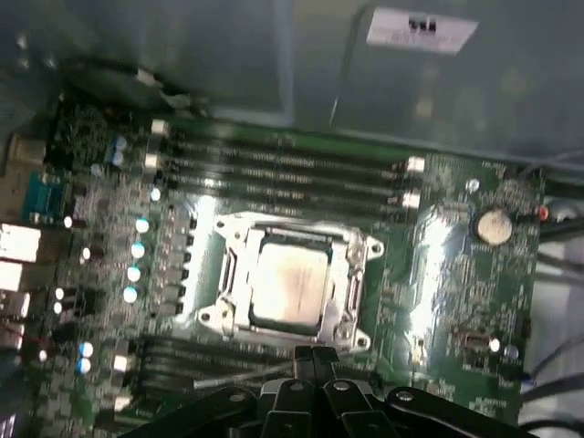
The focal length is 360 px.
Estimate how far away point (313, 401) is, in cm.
10.3
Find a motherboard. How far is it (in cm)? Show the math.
Location: (230, 245)
Edges: (56, 267), (528, 314)
Size in pixels = sqrt((528 - 56)^2 + (314 - 267)^2) = 474 px
Physical size ≈ 28.8 cm
Depth = focal length * physical size / size in pixels = 360 * 28.8 / 474 = 21.9 cm
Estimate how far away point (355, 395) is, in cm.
10.8
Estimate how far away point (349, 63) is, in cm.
13.8
